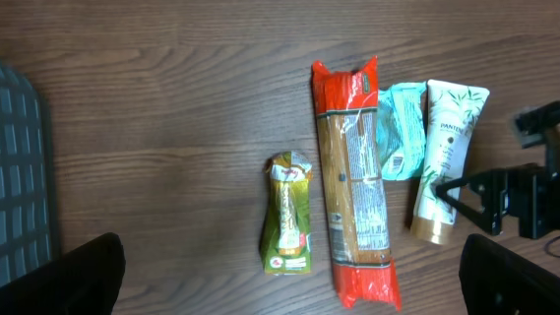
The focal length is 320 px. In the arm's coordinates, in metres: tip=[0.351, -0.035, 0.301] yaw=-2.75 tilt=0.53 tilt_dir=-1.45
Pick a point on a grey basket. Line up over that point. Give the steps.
Grey basket: pixel (15, 245)
Going straight down, the gripper lands at: (248, 179)
Offset right in the image ≈ -0.200 m
Offset up in the image ≈ -0.048 m
Image right, in the arm's axes = (cos(yaw), sin(yaw)) = (cos(-2.75), sin(-2.75)) = (-0.924, -0.382)
Image up, in the arm's axes = (-sin(yaw), cos(yaw)) = (0.382, -0.924)
Move = offset right * image right + offset up * image up = -0.200 * (-0.924, -0.382) + (-0.048) * (0.382, -0.924) = (0.166, 0.121) m
Target = tip + move = (0.351, -0.035) + (0.166, 0.121) = (0.517, 0.086) m
Distance to move = sqrt(0.166^2 + 0.121^2) = 0.205 m
Already lined up (within 0.02 m)? 0.205 >= 0.02, so no
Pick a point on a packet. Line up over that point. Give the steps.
Packet: pixel (345, 90)
Going straight down, the gripper lands at: (248, 179)
Offset right in the image ≈ 0.109 m
Offset up in the image ≈ 0.107 m
Image right, in the arm's axes = (cos(yaw), sin(yaw)) = (cos(-2.75), sin(-2.75)) = (-0.924, -0.382)
Image up, in the arm's axes = (-sin(yaw), cos(yaw)) = (0.382, -0.924)
Move = offset right * image right + offset up * image up = 0.109 * (-0.924, -0.382) + 0.107 * (0.382, -0.924) = (-0.060, -0.141) m
Target = tip + move = (0.351, -0.035) + (-0.060, -0.141) = (0.291, -0.176) m
Distance to move = sqrt((-0.060)^2 + (-0.141)^2) = 0.153 m
Already lined up (within 0.02 m)? 0.153 >= 0.02, so no
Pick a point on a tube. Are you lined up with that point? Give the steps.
Tube: pixel (457, 99)
Going straight down, the gripper lands at: (248, 179)
Offset right in the image ≈ 0.267 m
Offset up in the image ≈ 0.104 m
Image right, in the arm's axes = (cos(yaw), sin(yaw)) = (cos(-2.75), sin(-2.75)) = (-0.924, -0.382)
Image up, in the arm's axes = (-sin(yaw), cos(yaw)) = (0.382, -0.924)
Move = offset right * image right + offset up * image up = 0.267 * (-0.924, -0.382) + 0.104 * (0.382, -0.924) = (-0.207, -0.198) m
Target = tip + move = (0.351, -0.035) + (-0.207, -0.198) = (0.144, -0.233) m
Distance to move = sqrt((-0.207)^2 + (-0.198)^2) = 0.286 m
Lined up (within 0.02 m)? 0.286 >= 0.02, so no
